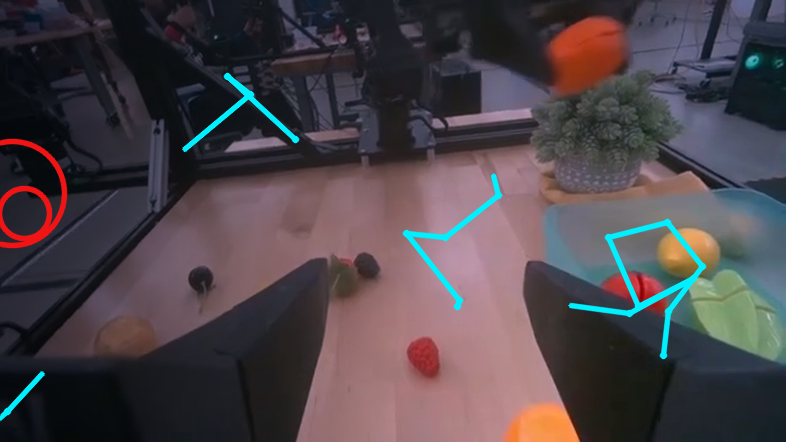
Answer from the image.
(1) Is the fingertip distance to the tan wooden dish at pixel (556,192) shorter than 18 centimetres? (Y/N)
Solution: N
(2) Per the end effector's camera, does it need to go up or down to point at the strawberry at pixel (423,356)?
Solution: Down
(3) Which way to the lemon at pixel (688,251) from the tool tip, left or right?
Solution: Right
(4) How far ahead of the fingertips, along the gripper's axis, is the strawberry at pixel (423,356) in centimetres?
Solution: Roughly 14.5 centimetres
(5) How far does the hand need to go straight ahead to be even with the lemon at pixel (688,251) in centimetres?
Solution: Roughly 20.5 centimetres
